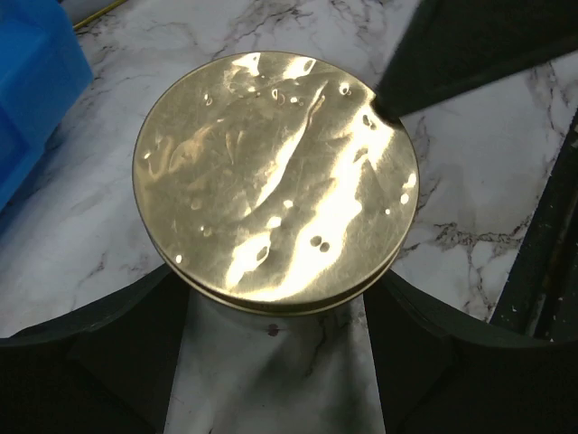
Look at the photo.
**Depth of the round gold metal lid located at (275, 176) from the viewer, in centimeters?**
9.9 centimeters

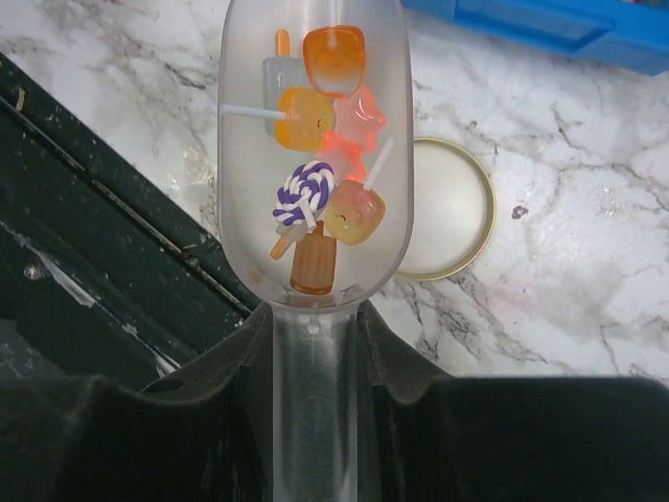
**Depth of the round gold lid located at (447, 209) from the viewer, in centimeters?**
25.2 centimeters

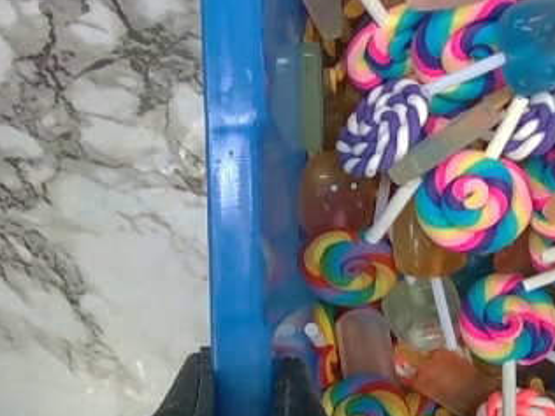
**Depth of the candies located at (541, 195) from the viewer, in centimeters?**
16.1 centimeters

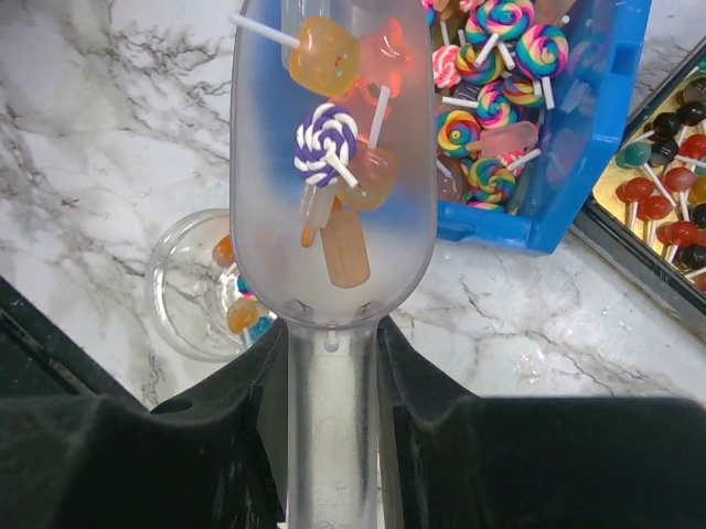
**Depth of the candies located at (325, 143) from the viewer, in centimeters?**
12.2 centimeters

